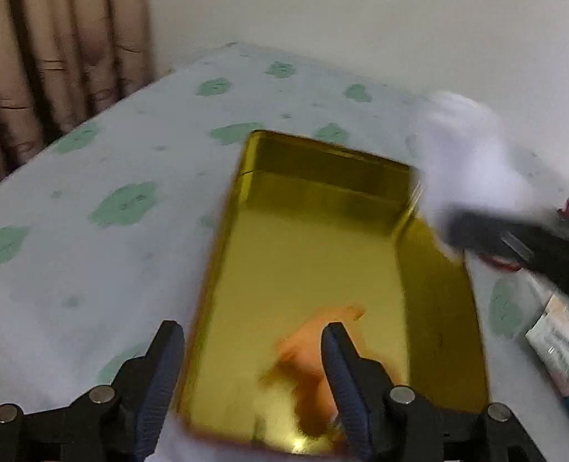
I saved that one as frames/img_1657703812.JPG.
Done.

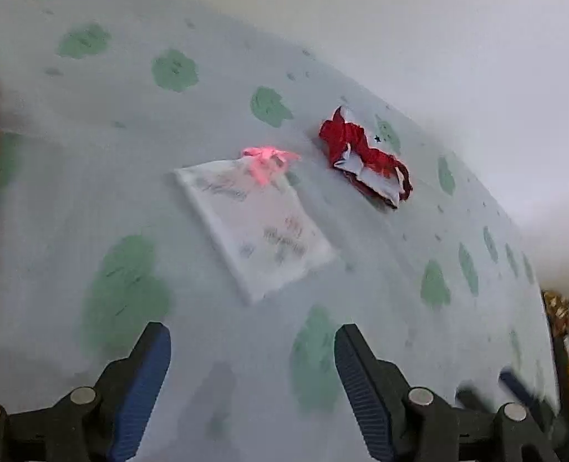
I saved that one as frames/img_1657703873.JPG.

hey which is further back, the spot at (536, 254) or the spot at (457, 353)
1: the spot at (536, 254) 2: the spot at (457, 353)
1
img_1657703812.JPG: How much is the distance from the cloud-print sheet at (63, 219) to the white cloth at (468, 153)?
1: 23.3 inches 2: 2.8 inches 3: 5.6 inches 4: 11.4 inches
4
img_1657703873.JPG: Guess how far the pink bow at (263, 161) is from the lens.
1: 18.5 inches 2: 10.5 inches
2
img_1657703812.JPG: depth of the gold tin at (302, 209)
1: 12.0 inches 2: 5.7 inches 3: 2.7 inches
1
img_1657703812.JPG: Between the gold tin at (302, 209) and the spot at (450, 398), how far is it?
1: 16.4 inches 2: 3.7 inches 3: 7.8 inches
3
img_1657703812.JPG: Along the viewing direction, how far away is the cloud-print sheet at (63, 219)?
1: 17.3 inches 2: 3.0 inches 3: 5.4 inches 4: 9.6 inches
4
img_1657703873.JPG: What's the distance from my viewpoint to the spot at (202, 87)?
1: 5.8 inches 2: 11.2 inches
2
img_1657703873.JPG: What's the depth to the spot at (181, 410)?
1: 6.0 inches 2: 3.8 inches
1
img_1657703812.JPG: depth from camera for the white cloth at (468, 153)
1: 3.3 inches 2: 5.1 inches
2
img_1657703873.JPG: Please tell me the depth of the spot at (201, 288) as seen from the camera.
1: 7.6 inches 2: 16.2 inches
1
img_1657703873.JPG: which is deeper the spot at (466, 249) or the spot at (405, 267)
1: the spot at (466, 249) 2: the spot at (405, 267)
1
